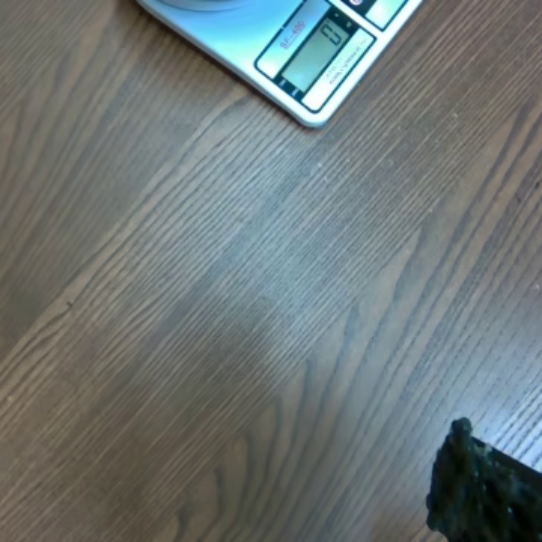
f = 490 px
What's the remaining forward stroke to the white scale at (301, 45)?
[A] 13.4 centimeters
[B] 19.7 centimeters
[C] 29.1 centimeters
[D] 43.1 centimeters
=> C
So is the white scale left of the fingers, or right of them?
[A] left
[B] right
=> B
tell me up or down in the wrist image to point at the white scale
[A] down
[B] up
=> B
